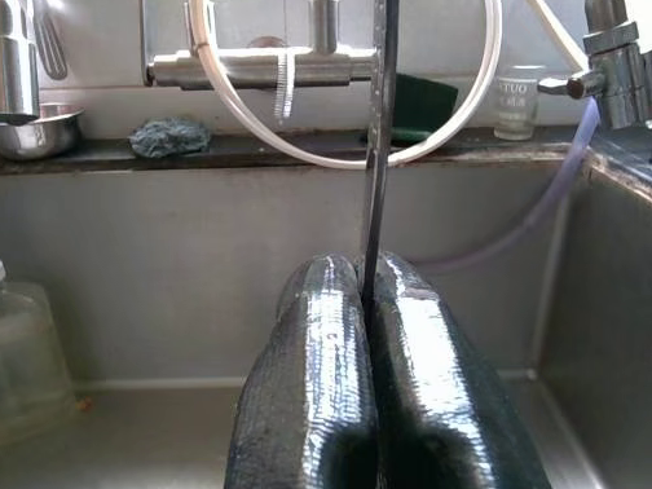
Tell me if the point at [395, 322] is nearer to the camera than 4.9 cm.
no
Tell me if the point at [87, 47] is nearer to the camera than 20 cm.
no
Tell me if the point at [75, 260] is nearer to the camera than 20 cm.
no
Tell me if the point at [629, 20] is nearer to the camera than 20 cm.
no
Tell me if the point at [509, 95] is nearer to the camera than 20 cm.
no
